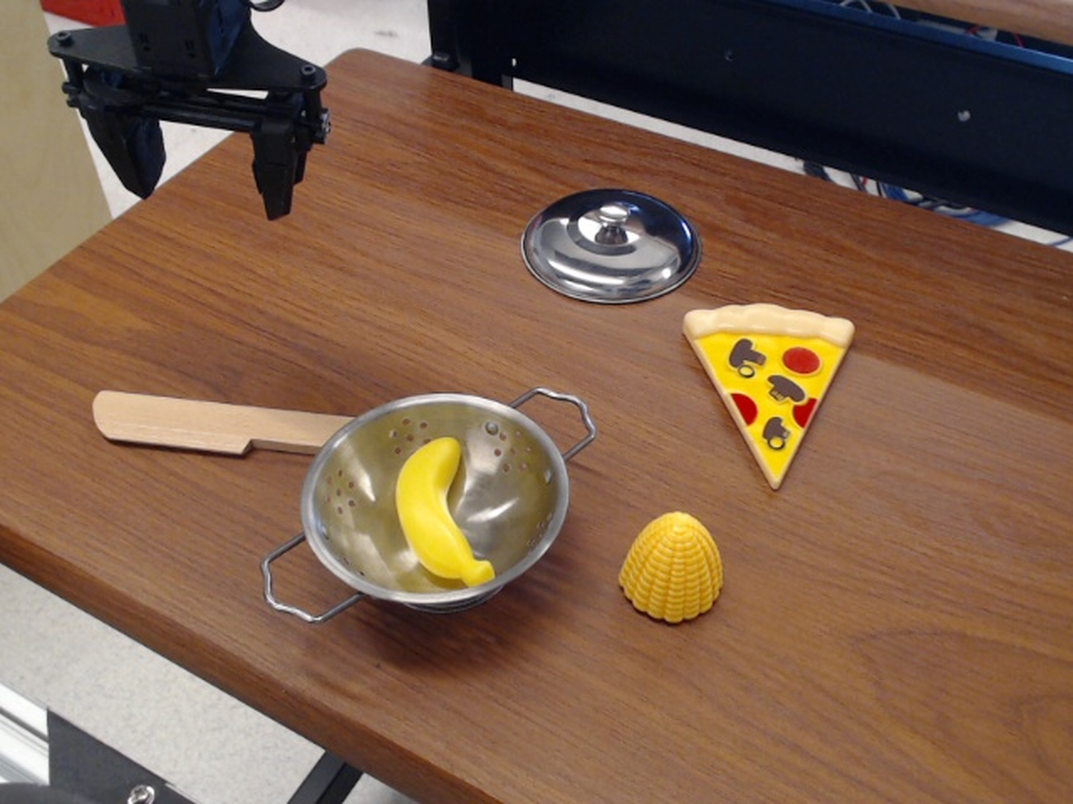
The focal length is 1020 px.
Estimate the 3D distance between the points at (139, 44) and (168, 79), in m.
0.015
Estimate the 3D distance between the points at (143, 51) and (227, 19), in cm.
3.2
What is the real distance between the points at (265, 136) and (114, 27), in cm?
6.9
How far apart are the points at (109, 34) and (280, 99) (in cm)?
6.6
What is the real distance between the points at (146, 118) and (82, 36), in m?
0.035
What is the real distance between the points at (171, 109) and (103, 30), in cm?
3.6
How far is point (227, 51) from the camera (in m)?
0.374
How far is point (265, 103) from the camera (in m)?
0.392
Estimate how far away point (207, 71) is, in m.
0.363
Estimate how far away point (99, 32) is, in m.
0.378
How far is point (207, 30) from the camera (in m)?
0.351
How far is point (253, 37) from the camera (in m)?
0.384
